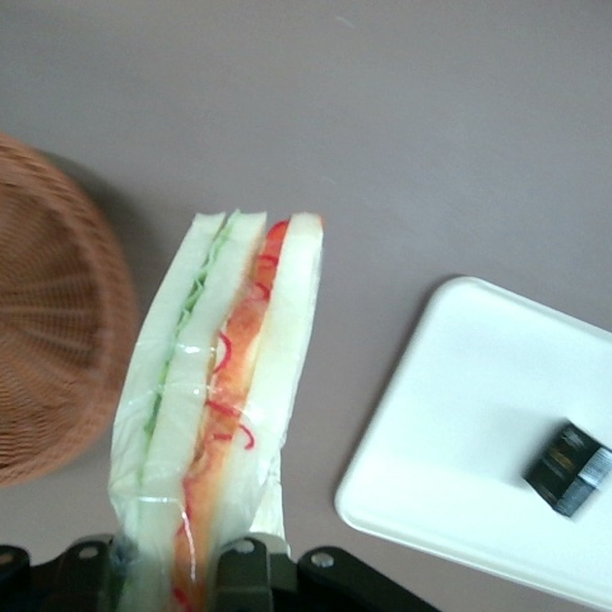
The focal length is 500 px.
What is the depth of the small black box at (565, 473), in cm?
44.9
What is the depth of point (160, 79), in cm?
38.6
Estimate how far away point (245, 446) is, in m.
0.124
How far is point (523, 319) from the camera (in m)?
0.445
